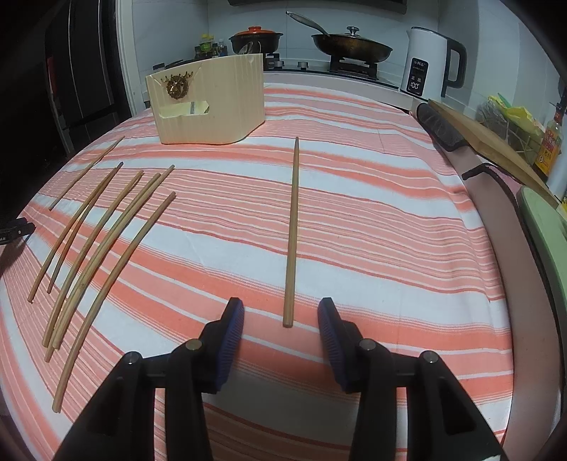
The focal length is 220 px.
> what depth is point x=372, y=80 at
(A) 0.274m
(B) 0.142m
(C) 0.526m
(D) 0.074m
(C) 0.526m
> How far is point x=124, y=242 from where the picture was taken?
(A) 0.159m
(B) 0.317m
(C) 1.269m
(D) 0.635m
(A) 0.159m
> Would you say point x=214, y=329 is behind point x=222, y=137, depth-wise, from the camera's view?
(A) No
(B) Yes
(A) No
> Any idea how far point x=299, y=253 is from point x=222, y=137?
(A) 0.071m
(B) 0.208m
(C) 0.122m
(B) 0.208m
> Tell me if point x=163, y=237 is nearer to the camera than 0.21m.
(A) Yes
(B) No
(A) Yes
